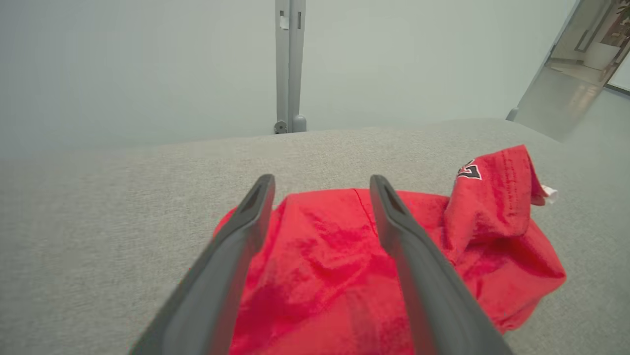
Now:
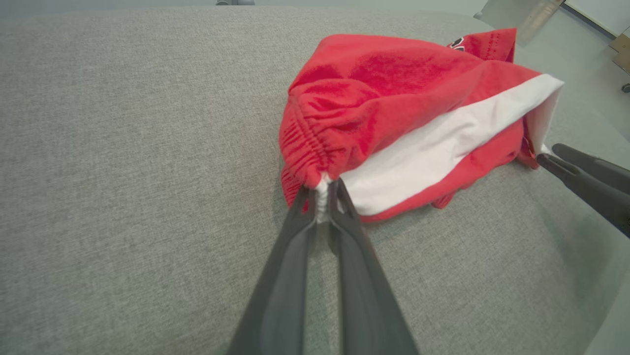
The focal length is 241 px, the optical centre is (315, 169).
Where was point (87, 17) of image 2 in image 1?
[182, 153]
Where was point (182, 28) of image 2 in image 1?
[250, 160]
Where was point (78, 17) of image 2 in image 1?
[175, 153]
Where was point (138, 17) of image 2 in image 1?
[218, 151]
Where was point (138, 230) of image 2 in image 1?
out of view
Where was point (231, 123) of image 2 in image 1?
hidden
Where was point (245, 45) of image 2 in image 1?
[298, 173]
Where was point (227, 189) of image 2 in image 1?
hidden
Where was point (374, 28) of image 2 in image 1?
[409, 147]
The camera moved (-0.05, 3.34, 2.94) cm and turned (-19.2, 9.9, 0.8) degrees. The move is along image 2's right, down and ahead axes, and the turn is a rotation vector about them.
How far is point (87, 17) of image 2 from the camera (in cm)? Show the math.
Same point in image 1: (182, 153)
Lens distortion: too large to triangulate
Depth ≈ 21.6 cm
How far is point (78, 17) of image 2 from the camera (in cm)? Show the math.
Same point in image 1: (175, 153)
Lens distortion: too large to triangulate
Depth ≈ 21.4 cm
